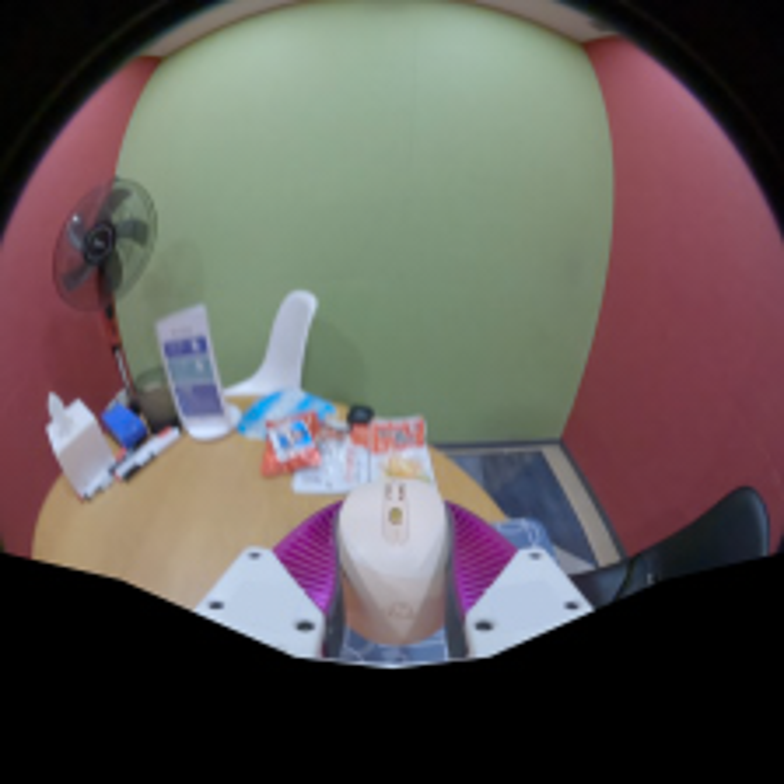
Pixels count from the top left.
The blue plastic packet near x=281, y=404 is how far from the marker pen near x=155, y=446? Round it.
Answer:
Around 0.25 m
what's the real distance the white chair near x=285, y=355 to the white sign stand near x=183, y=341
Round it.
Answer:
Around 0.54 m
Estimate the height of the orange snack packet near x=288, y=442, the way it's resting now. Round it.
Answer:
Around 0.03 m
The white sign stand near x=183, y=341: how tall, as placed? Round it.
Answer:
Around 0.19 m
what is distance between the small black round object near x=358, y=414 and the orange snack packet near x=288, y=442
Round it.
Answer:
Around 0.13 m
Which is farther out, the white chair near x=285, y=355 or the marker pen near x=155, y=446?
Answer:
The white chair
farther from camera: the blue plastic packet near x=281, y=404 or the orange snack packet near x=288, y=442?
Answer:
The blue plastic packet
